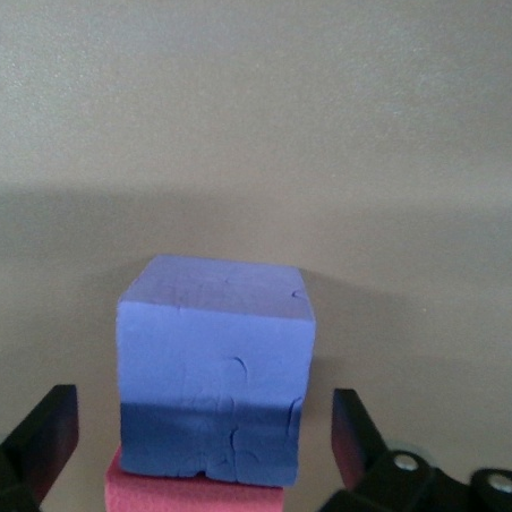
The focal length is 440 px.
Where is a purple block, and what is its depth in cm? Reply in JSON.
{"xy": [215, 367], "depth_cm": 13.0}
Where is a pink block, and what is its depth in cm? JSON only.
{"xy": [190, 496], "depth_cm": 14.0}
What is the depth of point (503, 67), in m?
0.16
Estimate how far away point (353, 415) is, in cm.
13.0
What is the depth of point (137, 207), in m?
0.18
